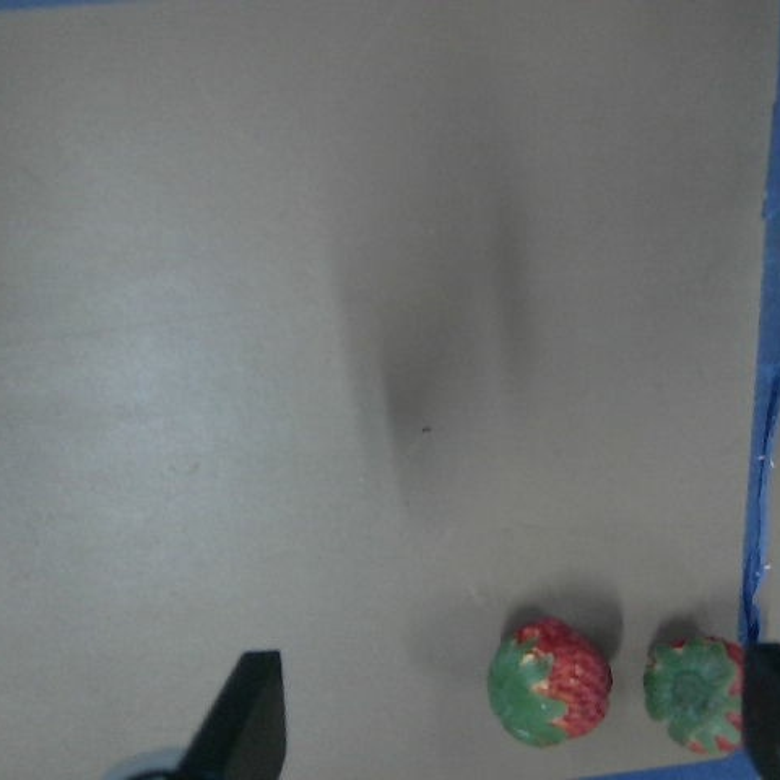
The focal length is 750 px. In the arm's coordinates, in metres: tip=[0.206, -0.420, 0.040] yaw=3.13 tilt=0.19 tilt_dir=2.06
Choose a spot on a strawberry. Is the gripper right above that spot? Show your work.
Strawberry: pixel (548, 675)
Going straight down, the gripper lands at: (480, 556)
Gap right in the picture ≈ 0.014 m
Gap up in the picture ≈ -0.023 m
Picture right, in the arm's axes = (cos(yaw), sin(yaw)) = (cos(3.13), sin(3.13)) = (-1.000, 0.012)
Picture up, in the arm's axes = (-sin(yaw), cos(yaw)) = (-0.012, -1.000)
Move = gap right * picture right + gap up * picture up = 0.014 * (-1.000, 0.012) + (-0.023) * (-0.012, -1.000) = (-0.014, 0.023) m
New position = tip + move = (0.206, -0.420) + (-0.014, 0.023) = (0.192, -0.397) m
Length of the move = sqrt((-0.014)^2 + 0.023^2) = 0.027 m
Lined up (within 0.02 m)? 0.027 >= 0.02, so no
